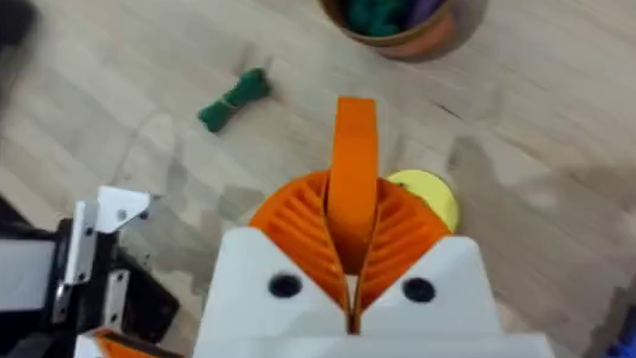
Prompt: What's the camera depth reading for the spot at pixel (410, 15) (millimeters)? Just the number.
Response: 443

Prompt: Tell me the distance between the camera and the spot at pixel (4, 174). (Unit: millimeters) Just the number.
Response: 707

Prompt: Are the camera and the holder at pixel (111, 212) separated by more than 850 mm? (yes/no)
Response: no

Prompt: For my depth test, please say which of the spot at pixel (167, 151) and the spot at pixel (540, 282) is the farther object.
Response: spot at pixel (167, 151)

